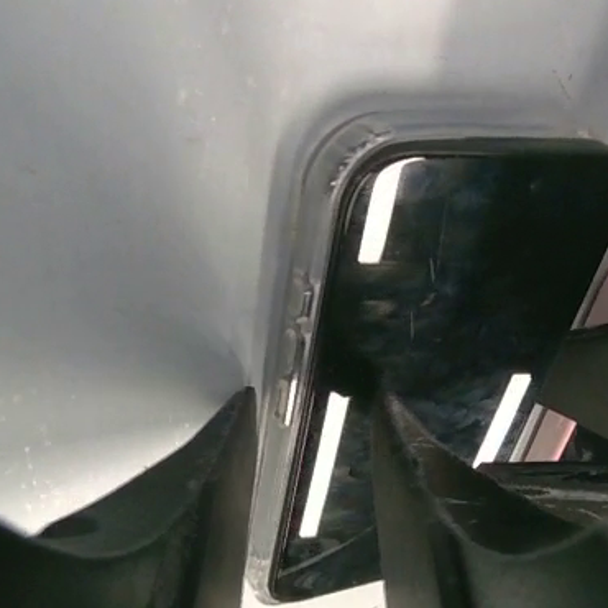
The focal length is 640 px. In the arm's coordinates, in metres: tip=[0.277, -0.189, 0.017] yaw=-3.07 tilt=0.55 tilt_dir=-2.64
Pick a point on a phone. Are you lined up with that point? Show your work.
Phone: at (451, 242)
Where the gripper would land: (311, 404)
Offset right in the image ~ 0.031 m
Offset up in the image ~ 0.038 m
Image right, in the arm's axes = (cos(yaw), sin(yaw)) = (cos(-3.07), sin(-3.07)) = (-0.997, -0.072)
Image up, in the arm's axes = (-sin(yaw), cos(yaw)) = (0.072, -0.997)
Move = offset right * image right + offset up * image up = 0.031 * (-0.997, -0.072) + 0.038 * (0.072, -0.997) = (-0.028, -0.040) m
Target = tip + move = (0.277, -0.189) + (-0.028, -0.040) = (0.249, -0.229) m
Distance to move = sqrt((-0.028)**2 + (-0.040)**2) = 0.049 m
Lined up (within 0.02 m)? 0.049 >= 0.02, so no
